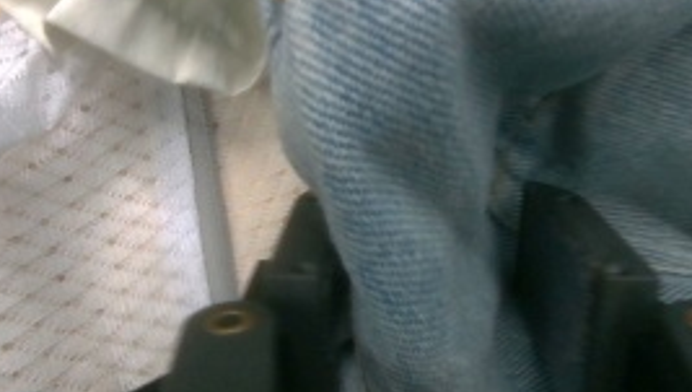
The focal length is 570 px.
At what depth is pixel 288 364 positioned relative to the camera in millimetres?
76

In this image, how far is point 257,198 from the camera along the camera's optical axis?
146 millimetres

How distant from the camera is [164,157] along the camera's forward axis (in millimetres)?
142

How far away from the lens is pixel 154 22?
4.42 inches

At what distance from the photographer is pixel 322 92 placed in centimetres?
6.8

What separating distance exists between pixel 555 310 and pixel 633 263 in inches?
0.57

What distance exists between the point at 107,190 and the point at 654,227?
12.8cm

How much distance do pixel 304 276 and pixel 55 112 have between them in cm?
10.5

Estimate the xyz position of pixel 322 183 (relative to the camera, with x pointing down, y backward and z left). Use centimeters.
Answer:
(-0.2, -7.2, 0.3)

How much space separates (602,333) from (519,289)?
2.5 centimetres

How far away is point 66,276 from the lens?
0.479 ft

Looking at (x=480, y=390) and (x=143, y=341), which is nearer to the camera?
(x=480, y=390)

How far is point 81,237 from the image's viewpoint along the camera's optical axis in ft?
0.485

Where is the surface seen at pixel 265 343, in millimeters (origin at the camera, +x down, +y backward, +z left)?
(17, -66, 9)

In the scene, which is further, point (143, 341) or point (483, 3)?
point (143, 341)

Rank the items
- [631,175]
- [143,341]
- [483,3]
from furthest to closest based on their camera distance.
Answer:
1. [143,341]
2. [631,175]
3. [483,3]

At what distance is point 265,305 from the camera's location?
0.246 ft

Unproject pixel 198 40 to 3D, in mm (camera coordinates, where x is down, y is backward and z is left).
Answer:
(-31, -115, 30)

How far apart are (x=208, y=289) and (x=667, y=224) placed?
9.9 cm

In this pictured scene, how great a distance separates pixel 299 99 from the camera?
0.226 ft

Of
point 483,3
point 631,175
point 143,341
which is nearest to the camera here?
point 483,3

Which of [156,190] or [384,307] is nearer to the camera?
[384,307]
